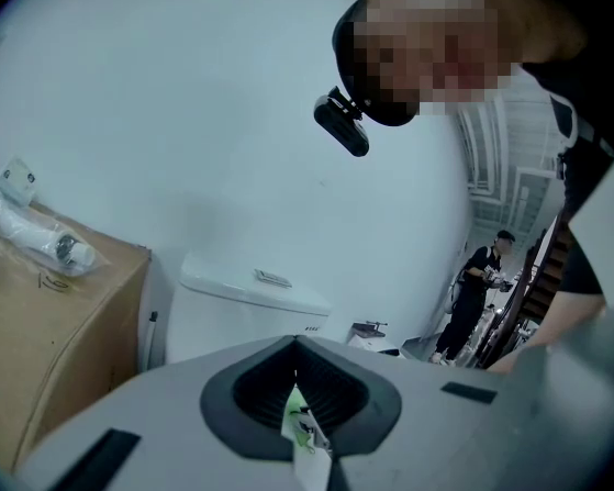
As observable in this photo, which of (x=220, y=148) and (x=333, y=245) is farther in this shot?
(x=333, y=245)

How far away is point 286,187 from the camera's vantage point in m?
0.475

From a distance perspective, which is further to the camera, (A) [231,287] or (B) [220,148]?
(B) [220,148]

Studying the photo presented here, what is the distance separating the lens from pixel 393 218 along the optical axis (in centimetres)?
79.7

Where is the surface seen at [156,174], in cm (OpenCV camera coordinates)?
(-35.1, -17.8, 28.7)

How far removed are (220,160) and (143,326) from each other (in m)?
0.527

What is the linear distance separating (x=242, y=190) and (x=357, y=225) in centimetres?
46.1

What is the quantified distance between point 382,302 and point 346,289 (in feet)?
1.317

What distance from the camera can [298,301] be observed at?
0.336 m

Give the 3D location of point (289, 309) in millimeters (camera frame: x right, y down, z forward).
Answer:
(-35, 131, 324)

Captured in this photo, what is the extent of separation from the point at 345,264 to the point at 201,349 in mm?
582

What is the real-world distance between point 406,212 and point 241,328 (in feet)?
3.151

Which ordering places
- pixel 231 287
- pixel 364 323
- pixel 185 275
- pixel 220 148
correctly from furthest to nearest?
pixel 364 323
pixel 220 148
pixel 231 287
pixel 185 275

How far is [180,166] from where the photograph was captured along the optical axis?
1.033 ft

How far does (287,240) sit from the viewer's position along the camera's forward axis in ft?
1.696

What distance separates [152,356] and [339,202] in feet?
2.761

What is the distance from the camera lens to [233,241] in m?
0.428

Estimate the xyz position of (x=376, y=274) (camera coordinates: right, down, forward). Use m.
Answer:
(0.362, 0.145, 0.831)

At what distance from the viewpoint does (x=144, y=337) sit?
1.035 feet

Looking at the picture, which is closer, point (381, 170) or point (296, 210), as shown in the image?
point (296, 210)

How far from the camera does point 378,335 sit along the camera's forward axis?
879 mm

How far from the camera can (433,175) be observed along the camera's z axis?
97.5 cm

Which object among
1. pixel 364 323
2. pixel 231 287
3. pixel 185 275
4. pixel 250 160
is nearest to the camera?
pixel 185 275
